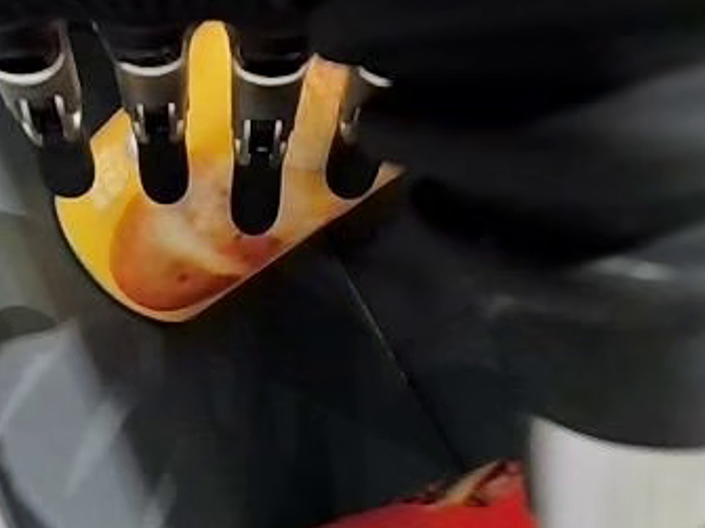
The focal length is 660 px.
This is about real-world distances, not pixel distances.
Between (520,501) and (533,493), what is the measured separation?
0.074 metres

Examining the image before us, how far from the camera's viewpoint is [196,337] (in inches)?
8.55

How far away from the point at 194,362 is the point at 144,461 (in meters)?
0.046

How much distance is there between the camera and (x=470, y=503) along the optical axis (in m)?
0.152

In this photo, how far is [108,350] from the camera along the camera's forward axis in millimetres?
178

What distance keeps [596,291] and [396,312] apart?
0.892 ft

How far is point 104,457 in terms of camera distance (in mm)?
157

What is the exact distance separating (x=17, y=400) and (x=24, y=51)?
3.09 inches

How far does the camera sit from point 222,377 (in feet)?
0.713

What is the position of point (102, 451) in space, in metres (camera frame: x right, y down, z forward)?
(-0.064, 0.048, 0.157)

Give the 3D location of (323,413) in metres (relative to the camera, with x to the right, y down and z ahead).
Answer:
(-0.012, 0.060, 0.259)

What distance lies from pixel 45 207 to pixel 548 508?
0.543ft

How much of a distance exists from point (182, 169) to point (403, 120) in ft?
0.403

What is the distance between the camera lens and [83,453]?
0.151 meters

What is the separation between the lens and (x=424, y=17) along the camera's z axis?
0.054m

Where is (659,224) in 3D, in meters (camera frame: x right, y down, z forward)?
(0.022, -0.003, 0.052)

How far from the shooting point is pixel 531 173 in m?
0.053

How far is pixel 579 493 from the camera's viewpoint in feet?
0.225
